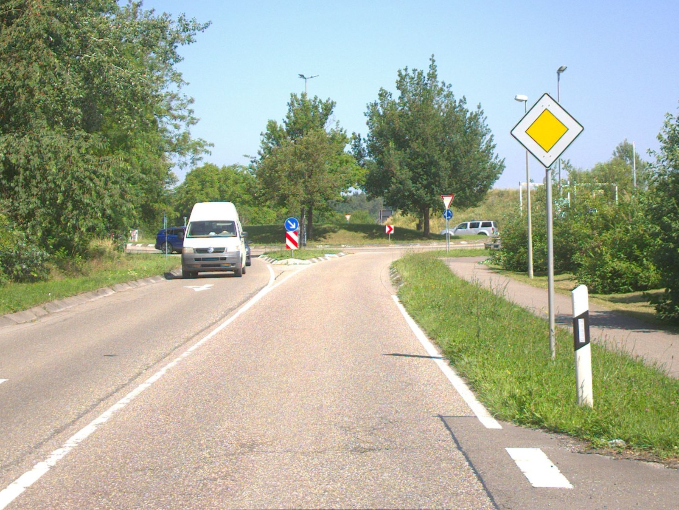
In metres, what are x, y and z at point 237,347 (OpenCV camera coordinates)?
(-1.25, 1.13, 17.83)

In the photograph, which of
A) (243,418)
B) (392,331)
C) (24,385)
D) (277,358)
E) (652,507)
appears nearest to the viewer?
(652,507)

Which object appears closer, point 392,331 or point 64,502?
point 64,502

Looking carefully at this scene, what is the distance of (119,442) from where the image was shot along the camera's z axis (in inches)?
402

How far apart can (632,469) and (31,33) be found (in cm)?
3110

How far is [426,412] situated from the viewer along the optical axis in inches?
464

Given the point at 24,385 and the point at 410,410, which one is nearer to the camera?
the point at 410,410

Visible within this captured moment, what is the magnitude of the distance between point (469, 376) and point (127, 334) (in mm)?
6830

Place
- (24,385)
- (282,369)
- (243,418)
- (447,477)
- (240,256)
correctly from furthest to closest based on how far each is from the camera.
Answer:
(240,256)
(282,369)
(24,385)
(243,418)
(447,477)

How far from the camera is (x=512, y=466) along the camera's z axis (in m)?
9.33

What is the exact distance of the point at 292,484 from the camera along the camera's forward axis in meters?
8.53

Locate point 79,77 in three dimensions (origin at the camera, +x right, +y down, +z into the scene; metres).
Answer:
(-7.18, -4.85, 40.12)

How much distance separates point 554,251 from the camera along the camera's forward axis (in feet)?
173

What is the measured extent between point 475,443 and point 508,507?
213 cm

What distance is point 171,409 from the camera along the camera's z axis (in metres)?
12.0

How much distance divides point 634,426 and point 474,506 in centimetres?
256

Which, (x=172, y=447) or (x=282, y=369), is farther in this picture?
(x=282, y=369)

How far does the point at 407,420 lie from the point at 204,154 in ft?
193

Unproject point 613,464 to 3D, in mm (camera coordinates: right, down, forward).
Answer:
(1788, 1356, 9509)

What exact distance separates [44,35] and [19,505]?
35.6 meters

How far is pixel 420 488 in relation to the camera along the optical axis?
27.8 feet

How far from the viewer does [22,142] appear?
38.6 meters

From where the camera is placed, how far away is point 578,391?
12.1 m
